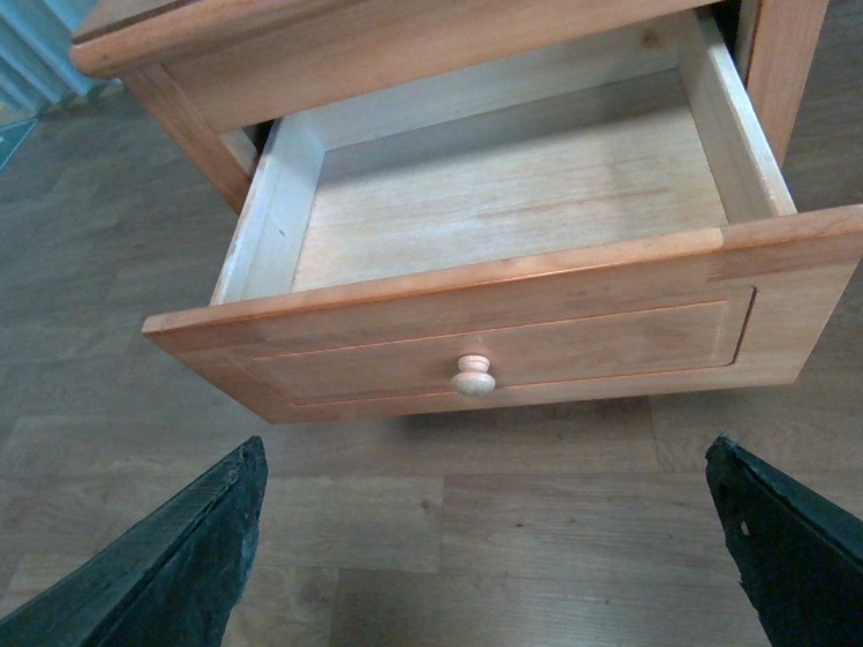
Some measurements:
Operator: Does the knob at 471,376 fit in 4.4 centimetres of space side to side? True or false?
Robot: true
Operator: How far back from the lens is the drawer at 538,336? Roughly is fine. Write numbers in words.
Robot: twenty-nine centimetres
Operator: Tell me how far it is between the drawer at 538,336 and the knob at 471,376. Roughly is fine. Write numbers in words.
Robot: four centimetres
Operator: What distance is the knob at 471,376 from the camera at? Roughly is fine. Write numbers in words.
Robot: thirty centimetres
